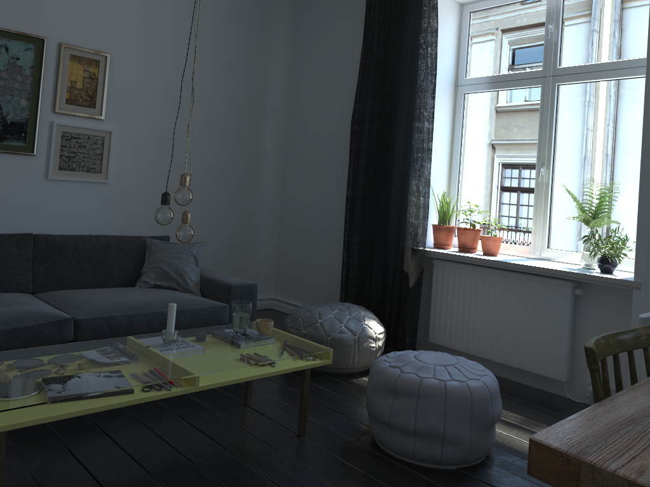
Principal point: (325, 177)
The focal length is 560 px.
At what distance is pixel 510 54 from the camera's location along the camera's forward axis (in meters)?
4.23

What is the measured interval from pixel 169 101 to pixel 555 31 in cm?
298

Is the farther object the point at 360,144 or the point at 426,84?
the point at 360,144

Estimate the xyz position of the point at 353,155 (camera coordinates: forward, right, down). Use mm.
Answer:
(4479, 231, -176)

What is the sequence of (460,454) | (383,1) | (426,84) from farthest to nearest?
(383,1) → (426,84) → (460,454)

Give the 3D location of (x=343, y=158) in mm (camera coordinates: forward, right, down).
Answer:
(4761, 154, -154)

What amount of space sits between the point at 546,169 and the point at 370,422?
226cm

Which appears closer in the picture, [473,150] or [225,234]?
[473,150]

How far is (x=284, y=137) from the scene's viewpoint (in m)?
5.34

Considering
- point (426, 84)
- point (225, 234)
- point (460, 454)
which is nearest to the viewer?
point (460, 454)

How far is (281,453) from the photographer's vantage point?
92.8 inches

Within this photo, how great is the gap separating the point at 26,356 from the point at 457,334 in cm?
933

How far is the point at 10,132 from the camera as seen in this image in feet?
12.2

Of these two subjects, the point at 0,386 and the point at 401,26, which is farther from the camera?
the point at 0,386

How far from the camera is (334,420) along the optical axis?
2.75 meters

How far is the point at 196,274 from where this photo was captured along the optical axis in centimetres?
387

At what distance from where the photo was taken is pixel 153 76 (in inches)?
174

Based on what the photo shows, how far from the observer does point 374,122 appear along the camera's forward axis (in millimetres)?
4337

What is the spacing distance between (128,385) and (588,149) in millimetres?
8823

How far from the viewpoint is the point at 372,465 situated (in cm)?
232

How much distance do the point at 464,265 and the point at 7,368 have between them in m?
9.00

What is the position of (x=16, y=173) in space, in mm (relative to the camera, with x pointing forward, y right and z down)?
(3765, -2080, -24)

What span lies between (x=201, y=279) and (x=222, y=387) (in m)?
0.94
